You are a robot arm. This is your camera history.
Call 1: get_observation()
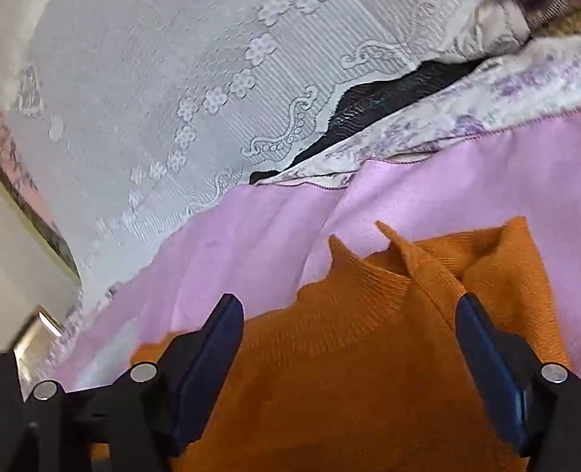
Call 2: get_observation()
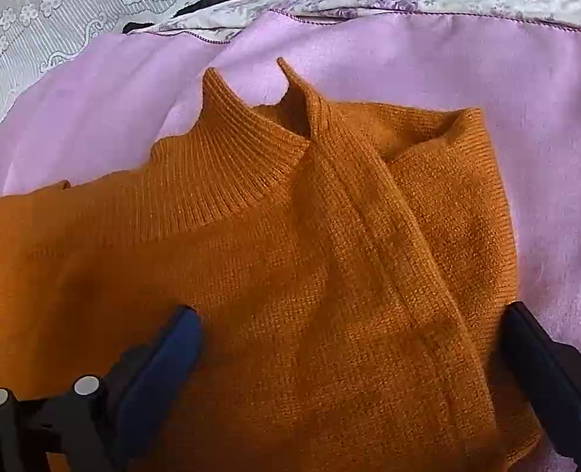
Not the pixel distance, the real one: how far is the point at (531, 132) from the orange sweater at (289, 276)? A string stretched from the point at (531, 132) to the orange sweater at (289, 276) would measure 113 mm.
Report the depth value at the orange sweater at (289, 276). From the lens, the orange sweater at (289, 276) is about 117 mm away.
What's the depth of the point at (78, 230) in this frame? The distance from the camera to the point at (78, 230) is 159 mm.
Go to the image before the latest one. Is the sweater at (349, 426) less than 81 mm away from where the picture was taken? no
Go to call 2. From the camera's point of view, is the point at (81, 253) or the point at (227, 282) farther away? Of the point at (227, 282) and the point at (81, 253), the more distant from the viewpoint is the point at (81, 253).
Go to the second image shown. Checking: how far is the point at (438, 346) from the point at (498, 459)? The real-world distance between the point at (438, 346) and the point at (498, 459) is approximately 33 mm.
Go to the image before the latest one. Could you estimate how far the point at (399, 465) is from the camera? Looking through the camera, the point at (399, 465) is about 118 mm away.
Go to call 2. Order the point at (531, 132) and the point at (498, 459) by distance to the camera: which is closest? When the point at (531, 132) and the point at (498, 459) are compared by distance to the camera, the closer is the point at (498, 459).
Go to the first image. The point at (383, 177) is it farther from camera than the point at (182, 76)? no
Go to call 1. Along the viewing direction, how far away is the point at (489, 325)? The point at (489, 325) is at a depth of 89 mm.
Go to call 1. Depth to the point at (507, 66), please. The estimated depth of the point at (507, 66) from the camera is 276 mm.
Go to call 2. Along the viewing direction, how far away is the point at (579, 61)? Relative to the camera, the point at (579, 61) sits at a depth of 127 mm.
